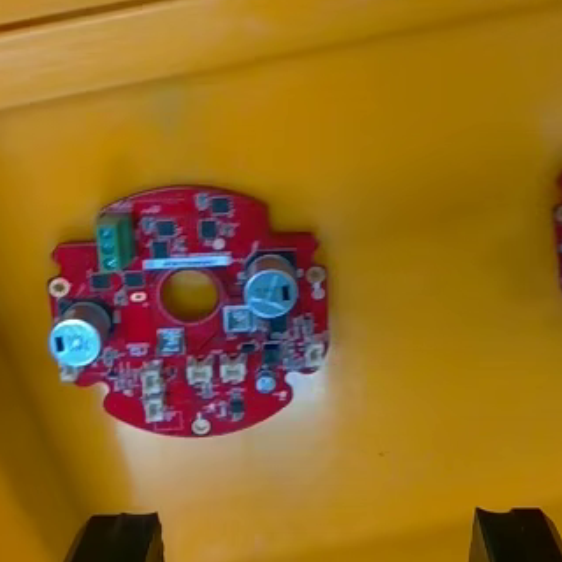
1. Were the photo reflected across its vertical midline, where would the green connector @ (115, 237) end up, left or right?
Right
2. In photo terms, if a rope tied to the green connector is pulled leftwards, does the green connector move away from the centre or toward the centre?
Away from the centre
